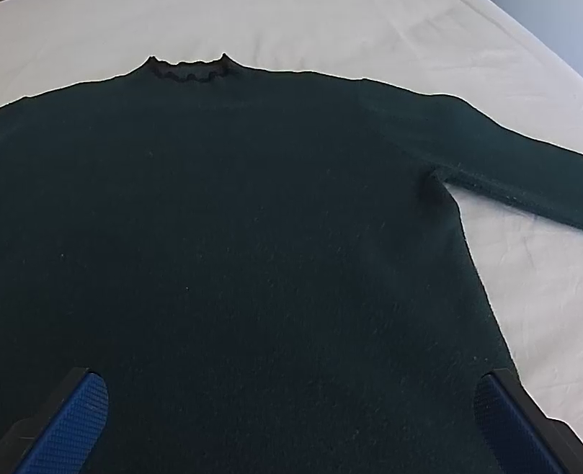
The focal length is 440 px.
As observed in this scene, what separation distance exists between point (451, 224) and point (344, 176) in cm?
13.3

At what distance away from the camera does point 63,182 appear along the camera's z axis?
19.06 inches

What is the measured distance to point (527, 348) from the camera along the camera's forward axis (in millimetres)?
379

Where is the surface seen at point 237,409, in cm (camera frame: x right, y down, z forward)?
(-4.1, 13.0, 31.8)

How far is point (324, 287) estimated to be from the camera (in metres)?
0.402

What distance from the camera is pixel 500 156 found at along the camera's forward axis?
1.824 ft

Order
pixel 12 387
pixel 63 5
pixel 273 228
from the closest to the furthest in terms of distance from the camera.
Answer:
pixel 12 387, pixel 273 228, pixel 63 5

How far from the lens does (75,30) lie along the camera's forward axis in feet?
2.907

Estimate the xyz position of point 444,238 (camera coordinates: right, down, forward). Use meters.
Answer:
(0.161, 0.000, 0.455)

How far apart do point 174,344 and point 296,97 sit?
407 mm

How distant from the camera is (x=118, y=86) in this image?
0.646m

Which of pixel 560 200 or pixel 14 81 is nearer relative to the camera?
pixel 560 200

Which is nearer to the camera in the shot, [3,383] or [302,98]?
[3,383]

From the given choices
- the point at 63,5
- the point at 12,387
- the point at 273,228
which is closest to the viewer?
the point at 12,387

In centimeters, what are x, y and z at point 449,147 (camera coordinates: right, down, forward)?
(20.8, -12.0, 56.0)

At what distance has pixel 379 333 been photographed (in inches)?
14.66

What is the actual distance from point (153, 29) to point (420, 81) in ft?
1.880

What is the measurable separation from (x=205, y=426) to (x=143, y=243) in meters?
0.195

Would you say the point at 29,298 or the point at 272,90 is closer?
the point at 29,298

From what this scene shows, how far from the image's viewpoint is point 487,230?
0.488m

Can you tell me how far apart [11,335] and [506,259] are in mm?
512

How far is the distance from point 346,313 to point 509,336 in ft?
0.540

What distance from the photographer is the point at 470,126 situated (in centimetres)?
59.5
